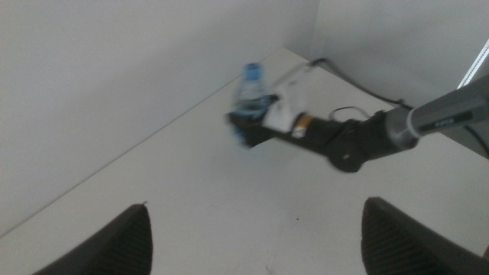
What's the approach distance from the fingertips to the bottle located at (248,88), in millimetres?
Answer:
Approximately 435 millimetres.
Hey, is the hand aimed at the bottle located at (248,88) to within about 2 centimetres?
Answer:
nope
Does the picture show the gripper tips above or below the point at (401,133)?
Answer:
Below.
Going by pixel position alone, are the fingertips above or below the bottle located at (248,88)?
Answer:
Below.
